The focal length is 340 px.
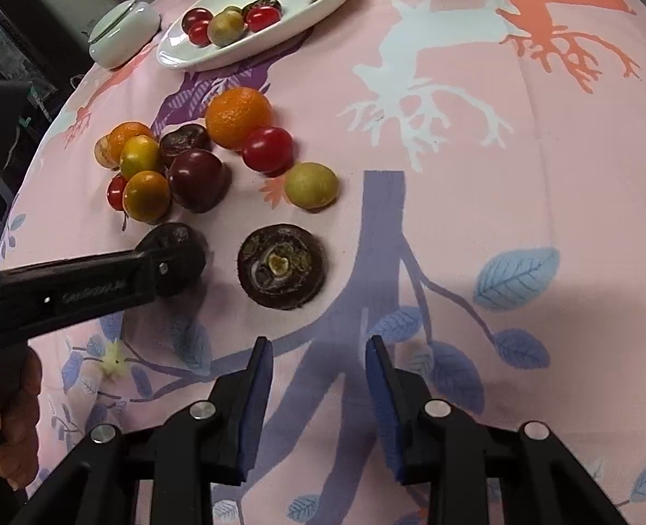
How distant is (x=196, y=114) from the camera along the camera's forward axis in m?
0.268

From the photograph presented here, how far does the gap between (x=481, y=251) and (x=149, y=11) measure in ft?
2.003

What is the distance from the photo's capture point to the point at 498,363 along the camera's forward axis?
0.127 meters

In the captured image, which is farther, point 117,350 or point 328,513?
point 117,350

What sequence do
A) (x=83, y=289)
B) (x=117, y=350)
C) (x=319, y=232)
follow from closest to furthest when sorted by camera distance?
(x=83, y=289), (x=319, y=232), (x=117, y=350)

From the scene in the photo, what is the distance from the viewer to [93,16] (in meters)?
0.888

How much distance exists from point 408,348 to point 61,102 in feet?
5.888

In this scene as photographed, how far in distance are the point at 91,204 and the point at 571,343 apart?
0.401 meters

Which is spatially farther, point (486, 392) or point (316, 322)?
point (316, 322)

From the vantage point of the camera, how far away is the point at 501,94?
16.6cm

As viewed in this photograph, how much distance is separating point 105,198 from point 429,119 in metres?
0.295

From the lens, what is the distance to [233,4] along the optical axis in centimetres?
34.0

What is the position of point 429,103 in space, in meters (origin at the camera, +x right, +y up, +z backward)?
(0.066, 0.098, -0.184)

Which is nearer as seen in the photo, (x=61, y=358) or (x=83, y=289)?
(x=83, y=289)

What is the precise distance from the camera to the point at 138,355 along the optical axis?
0.196 m

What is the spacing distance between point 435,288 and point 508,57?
16.9cm

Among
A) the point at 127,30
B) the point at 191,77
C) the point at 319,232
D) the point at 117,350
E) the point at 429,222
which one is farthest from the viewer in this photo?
the point at 127,30

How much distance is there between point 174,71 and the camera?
1.065 feet

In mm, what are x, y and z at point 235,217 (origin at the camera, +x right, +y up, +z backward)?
(-55, 29, -206)

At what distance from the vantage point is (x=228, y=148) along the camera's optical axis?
0.694ft

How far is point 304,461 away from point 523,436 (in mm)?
111

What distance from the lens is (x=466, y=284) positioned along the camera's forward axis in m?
0.145

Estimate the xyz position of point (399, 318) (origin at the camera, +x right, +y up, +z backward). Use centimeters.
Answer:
(3.5, -2.6, -15.1)
